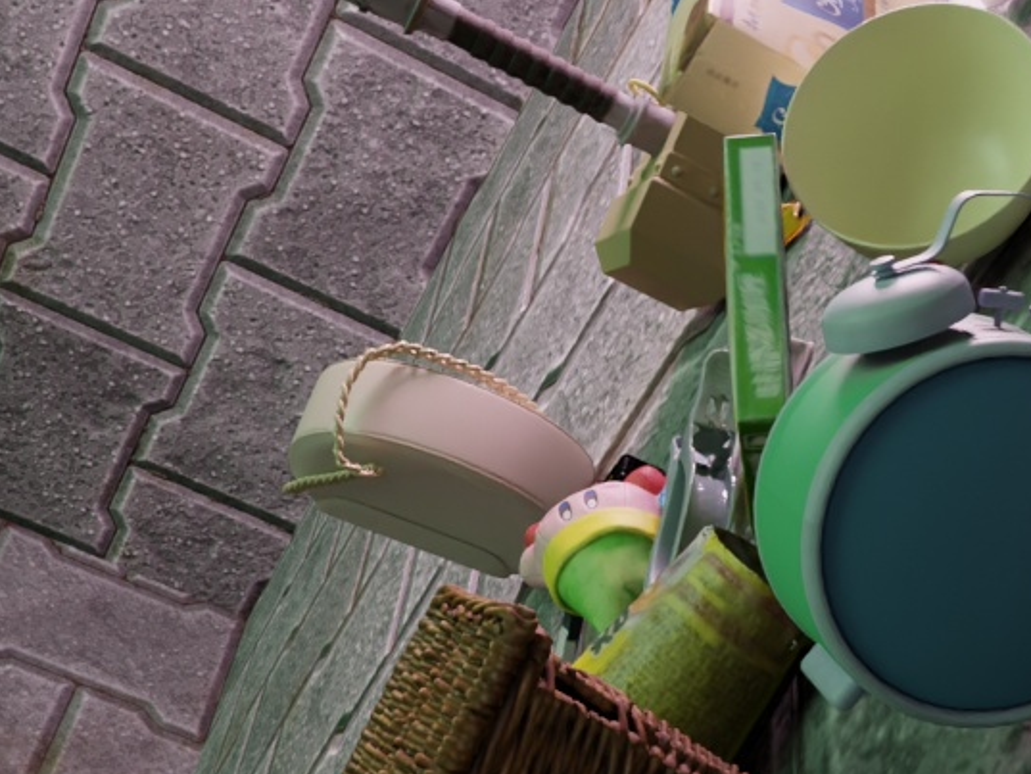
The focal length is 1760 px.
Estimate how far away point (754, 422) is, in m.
0.912
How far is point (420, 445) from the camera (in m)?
1.218
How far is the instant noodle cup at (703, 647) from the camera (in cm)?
78.0
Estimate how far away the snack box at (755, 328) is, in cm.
80.6
